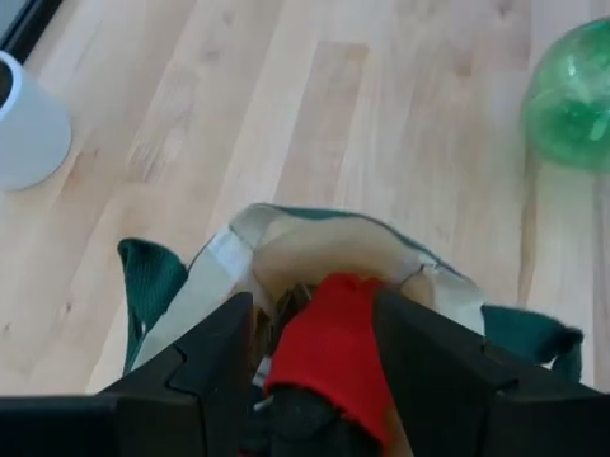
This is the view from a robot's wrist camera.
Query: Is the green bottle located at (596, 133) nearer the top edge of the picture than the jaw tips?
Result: Yes
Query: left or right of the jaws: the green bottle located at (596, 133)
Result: Right
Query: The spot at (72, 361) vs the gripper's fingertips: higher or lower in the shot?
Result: Lower
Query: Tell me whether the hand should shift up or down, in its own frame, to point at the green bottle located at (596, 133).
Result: Up
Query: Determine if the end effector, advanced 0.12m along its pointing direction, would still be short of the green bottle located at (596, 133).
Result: Yes
